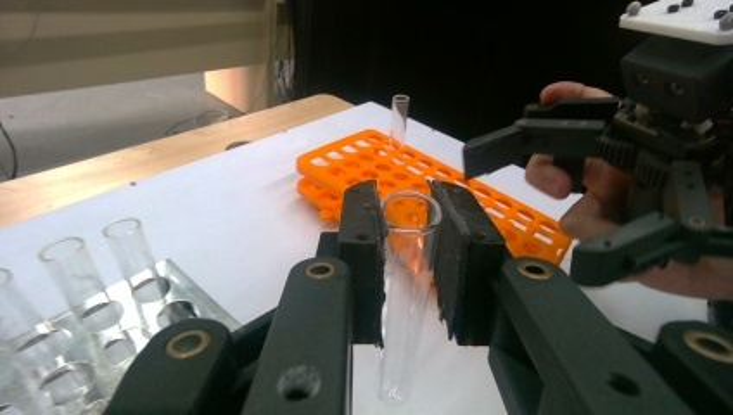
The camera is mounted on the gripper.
Say the depth of the surface at (227, 232). (in cm)
About 33.7 cm.

I want to know how far the surface at (235, 109) is from the camera. (in cm)
About 204.8 cm.

What's the as-the-crow-flies distance from the surface at (227, 232) to the surface at (235, 109), in cm?
About 189.3 cm.

